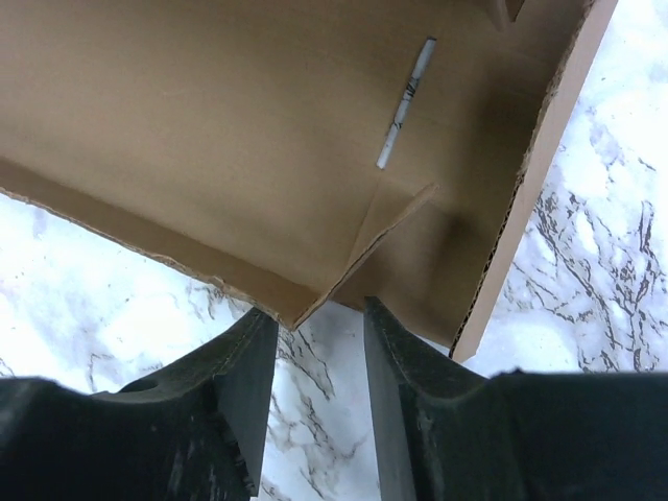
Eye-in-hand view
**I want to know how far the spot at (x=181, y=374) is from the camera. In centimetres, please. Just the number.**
8.0

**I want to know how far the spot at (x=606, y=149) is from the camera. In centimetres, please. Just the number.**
16.9

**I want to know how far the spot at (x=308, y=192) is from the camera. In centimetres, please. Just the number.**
17.3

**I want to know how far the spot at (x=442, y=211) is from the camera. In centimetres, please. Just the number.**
16.6

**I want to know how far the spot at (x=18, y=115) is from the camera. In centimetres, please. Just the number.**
19.0

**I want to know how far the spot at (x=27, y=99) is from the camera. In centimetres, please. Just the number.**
18.9

